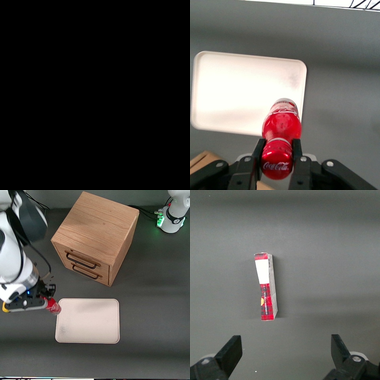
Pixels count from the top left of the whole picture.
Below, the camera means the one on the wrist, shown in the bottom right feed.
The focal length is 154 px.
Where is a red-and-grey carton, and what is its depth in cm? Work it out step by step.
Location: (265, 287)
Opposite edges: (262, 252), (269, 320)
Size in the image = sqrt((269 - 262)**2 + (320 - 252)**2) = 68 px
Actual size ~ 21.4 cm
Depth = focal length * actual size / size in the image = 154 * 21.4 / 68 = 48.5 cm
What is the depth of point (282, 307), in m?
0.552
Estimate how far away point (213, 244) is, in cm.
50.8
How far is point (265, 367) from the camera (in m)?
0.599
